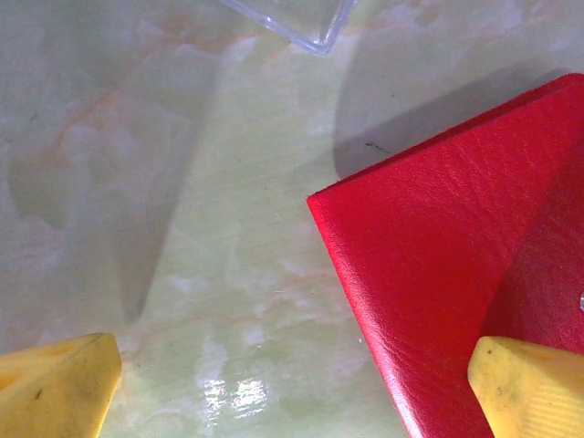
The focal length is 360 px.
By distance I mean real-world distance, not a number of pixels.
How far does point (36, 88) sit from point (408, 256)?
103mm

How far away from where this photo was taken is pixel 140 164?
0.310ft

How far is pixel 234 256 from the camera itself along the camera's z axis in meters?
0.098

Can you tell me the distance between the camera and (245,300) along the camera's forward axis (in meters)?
0.099

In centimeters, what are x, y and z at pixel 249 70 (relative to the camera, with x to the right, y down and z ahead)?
(-1.1, -3.9, 9.5)

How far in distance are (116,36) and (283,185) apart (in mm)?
58

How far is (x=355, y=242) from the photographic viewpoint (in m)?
0.087

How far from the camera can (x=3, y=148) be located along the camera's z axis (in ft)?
0.302

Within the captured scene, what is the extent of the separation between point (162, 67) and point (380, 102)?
58 millimetres

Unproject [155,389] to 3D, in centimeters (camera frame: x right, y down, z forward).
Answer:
(-3.8, 4.8, 10.0)

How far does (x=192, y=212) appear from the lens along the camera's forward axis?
96 millimetres

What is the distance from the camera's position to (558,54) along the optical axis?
0.327 ft

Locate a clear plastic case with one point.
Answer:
(292, 18)

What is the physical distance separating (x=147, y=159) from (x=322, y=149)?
0.047 m

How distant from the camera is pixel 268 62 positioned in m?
0.095
